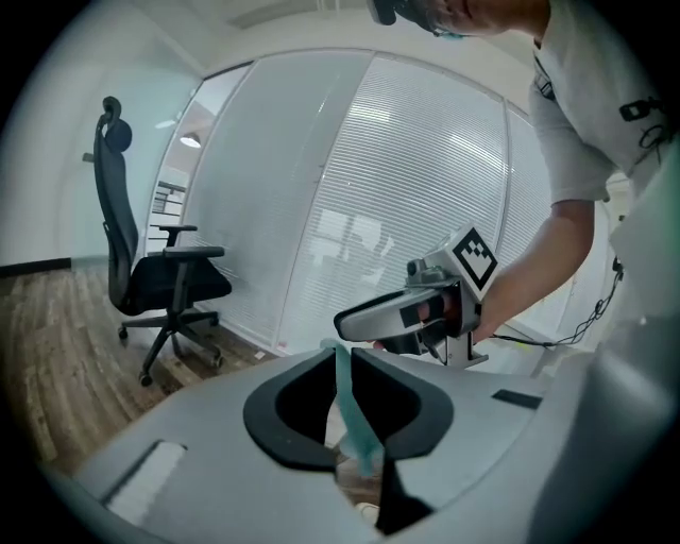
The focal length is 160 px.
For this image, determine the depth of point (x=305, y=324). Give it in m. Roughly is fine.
0.92 meters

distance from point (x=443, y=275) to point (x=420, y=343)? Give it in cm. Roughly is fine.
9 centimeters

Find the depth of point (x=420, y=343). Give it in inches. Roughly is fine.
7 inches

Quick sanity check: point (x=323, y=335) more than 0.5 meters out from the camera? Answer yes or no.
Yes

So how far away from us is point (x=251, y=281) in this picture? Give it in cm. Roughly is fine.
94 centimeters

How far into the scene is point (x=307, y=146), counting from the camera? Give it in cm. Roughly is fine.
80 centimeters

